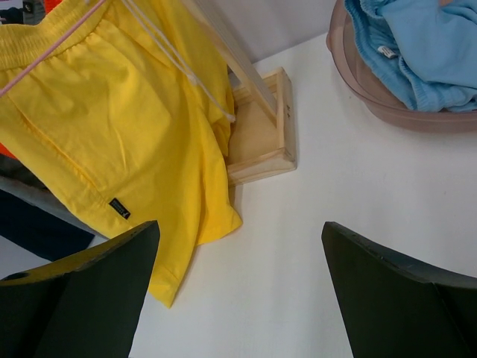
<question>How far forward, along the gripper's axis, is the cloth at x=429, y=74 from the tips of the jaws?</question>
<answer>Approx. 31.9cm</answer>
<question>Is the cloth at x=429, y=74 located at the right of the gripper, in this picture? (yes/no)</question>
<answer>Yes</answer>
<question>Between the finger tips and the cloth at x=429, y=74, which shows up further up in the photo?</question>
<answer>The cloth at x=429, y=74</answer>
